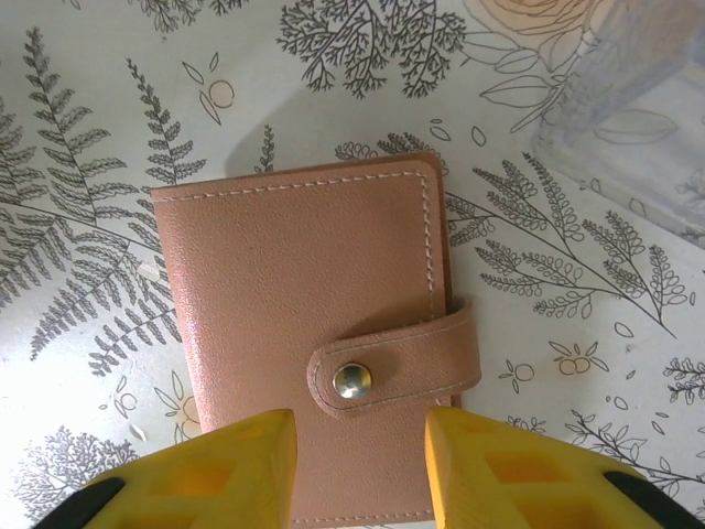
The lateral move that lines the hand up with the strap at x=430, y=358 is 1.8cm right.
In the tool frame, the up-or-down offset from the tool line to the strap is 0.3cm up.
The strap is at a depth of 11.1cm.
